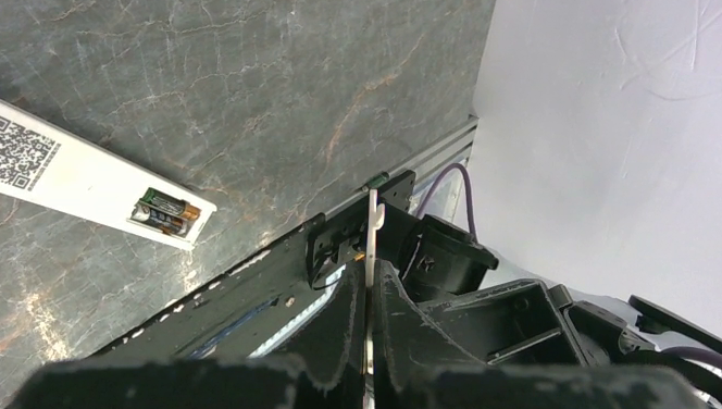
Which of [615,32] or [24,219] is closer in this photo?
[24,219]

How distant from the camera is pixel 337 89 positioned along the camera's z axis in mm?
408

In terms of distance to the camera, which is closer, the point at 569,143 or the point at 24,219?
the point at 24,219

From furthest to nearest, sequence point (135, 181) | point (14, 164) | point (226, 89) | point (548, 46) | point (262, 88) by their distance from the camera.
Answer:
point (548, 46) → point (262, 88) → point (226, 89) → point (135, 181) → point (14, 164)

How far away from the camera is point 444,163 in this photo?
0.70m

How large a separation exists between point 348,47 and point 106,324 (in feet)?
0.91

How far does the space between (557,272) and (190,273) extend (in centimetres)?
61.4

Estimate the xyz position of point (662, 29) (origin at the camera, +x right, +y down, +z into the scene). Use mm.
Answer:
(366, -212, 555)

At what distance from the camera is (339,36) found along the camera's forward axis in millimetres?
382

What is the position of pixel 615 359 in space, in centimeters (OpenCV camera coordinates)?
(16.4, 9.9, 29.4)

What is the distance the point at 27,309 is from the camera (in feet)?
0.85

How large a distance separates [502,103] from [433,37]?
0.24m

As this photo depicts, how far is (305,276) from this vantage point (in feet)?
1.61

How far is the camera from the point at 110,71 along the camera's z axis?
242 mm

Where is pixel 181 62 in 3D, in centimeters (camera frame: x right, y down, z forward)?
(-10.4, -8.2, 27.3)

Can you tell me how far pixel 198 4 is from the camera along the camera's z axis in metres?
0.27

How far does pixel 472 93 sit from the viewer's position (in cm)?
68.2

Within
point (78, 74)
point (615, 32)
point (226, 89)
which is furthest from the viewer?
point (615, 32)

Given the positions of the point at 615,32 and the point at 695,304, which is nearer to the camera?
the point at 615,32

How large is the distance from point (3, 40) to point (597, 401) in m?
0.25

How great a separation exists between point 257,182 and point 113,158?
0.455 feet

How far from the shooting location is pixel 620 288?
714mm

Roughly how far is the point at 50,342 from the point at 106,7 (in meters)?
0.19
